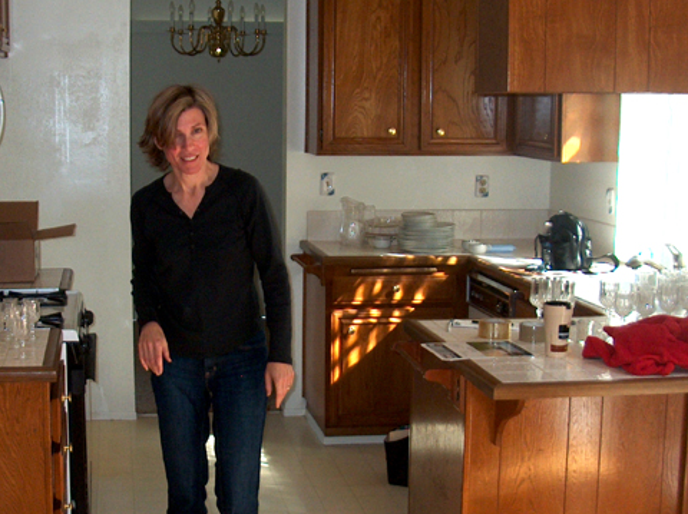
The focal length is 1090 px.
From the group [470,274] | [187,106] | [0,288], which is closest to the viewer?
[187,106]

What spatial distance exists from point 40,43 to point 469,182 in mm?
2186

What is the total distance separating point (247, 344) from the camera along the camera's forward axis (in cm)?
286

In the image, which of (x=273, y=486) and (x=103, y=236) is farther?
(x=103, y=236)

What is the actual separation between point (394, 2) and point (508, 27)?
2.03 metres

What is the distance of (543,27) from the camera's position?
9.98 ft

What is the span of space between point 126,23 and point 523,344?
9.07 feet

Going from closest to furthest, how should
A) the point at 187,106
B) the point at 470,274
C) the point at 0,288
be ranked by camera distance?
the point at 187,106, the point at 0,288, the point at 470,274

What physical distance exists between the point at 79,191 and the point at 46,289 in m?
1.31

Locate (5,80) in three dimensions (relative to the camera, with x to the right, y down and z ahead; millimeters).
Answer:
(-1552, -808, 4893)

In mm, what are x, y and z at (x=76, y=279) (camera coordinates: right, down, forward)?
(-1265, 109, 5080)

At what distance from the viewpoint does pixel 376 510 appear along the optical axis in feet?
13.4

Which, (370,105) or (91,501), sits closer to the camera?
(91,501)

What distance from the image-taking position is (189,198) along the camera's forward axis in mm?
2877

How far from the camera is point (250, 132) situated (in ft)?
30.7

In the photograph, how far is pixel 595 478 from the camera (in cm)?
290

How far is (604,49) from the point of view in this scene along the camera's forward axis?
10.2 feet

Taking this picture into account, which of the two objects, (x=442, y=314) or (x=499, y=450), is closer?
(x=499, y=450)

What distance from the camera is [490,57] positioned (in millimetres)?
3169

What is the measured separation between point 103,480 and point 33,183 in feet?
4.86

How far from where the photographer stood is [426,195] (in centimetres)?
547

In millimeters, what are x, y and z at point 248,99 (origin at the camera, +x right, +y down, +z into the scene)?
(-823, -1360, 9350)

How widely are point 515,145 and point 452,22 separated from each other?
64 cm
